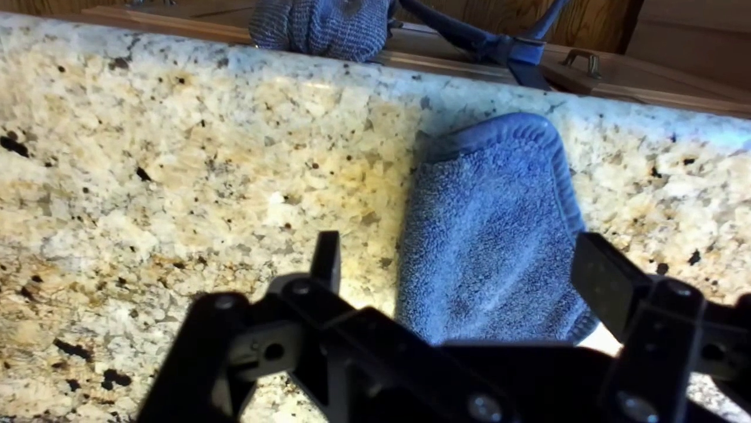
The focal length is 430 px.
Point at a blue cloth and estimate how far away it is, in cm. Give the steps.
Position in the image: (494, 224)
Opposite edges: (404, 229), (584, 227)
Apparent size = √((584 − 404)² + (229 − 227)²) = 180 px
Actual size ≈ 12.0 cm
Depth = focal length × actual size / apparent size = 430 × 12.0 / 180 = 28.7 cm
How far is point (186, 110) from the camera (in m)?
0.255
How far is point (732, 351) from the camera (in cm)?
11.3
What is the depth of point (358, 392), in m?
0.101
